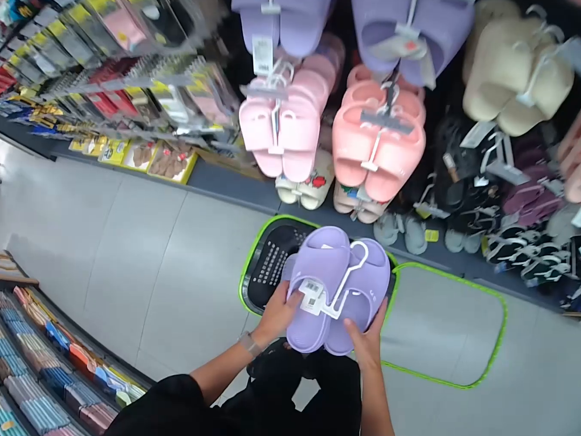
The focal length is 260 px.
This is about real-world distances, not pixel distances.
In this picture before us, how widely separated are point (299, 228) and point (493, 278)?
1.10 m

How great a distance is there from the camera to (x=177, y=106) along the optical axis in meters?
0.70

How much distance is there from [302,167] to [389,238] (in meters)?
0.65

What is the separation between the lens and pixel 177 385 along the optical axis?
1.158ft

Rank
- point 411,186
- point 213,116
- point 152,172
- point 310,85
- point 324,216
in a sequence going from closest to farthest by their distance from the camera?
point 310,85 → point 213,116 → point 411,186 → point 324,216 → point 152,172

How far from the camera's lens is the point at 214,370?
1.302 feet

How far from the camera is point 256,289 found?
3.233ft

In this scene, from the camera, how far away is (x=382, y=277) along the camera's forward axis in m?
0.52

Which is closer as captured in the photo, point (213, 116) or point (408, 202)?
point (213, 116)

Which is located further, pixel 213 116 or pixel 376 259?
pixel 213 116

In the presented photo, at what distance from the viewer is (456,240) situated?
1126 millimetres

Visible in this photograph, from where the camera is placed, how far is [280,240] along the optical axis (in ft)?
3.63

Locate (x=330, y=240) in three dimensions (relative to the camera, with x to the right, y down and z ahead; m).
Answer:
(0.082, 0.045, 0.534)

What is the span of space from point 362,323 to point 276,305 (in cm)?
18.1

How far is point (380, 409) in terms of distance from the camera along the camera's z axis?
1.229 ft

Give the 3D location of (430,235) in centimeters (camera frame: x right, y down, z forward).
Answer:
(67.2, 7.3, 112.9)

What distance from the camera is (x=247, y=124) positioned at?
2.007 feet

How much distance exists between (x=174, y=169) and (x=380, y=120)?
4.263 ft

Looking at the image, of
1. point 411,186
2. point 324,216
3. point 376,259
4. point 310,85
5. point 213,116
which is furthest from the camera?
point 324,216

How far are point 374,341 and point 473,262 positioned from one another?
1026 mm

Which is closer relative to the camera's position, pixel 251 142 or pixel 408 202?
pixel 251 142

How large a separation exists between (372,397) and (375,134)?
1.841ft

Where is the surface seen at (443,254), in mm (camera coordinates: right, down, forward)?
(769, 168, 1147)
